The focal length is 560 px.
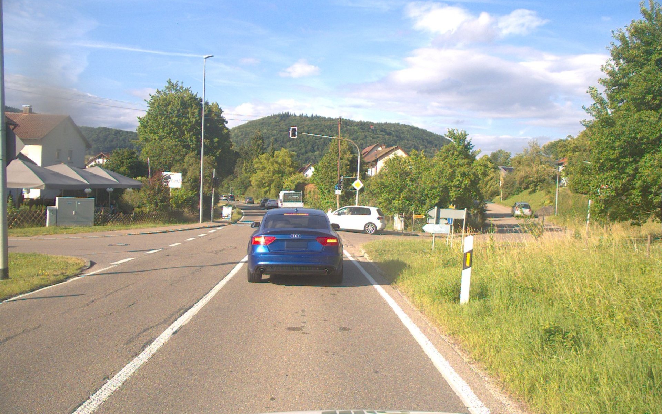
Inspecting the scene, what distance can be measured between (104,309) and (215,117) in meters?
72.9

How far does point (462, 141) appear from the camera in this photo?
121ft

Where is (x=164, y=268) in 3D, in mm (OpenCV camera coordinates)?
(-4003, 1451, 12989)

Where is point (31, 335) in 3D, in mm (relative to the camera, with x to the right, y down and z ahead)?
(-3501, 1445, 6398)

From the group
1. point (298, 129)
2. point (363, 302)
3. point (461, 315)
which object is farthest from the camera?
point (298, 129)

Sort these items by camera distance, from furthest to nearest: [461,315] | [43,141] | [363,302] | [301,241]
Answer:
[43,141]
[301,241]
[363,302]
[461,315]

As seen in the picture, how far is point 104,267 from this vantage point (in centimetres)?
1364

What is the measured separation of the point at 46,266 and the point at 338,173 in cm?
4875

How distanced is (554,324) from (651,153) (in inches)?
533

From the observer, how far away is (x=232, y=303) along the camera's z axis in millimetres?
8479

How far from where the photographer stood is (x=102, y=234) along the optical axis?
2717cm

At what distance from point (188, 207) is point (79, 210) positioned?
16682 millimetres

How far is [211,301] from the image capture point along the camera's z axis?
8.56 meters

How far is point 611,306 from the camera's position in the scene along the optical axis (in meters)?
7.01

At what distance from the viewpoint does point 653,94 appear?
721 inches

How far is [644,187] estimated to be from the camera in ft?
59.6

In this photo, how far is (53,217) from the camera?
29.4 m

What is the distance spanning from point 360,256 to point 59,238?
16.4m

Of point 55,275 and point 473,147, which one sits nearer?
point 55,275

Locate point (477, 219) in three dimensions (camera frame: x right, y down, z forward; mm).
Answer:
(10570, 1115, 41766)

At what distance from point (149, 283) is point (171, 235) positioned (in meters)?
17.5

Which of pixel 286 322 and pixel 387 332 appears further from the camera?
pixel 286 322

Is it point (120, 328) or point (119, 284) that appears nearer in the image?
point (120, 328)
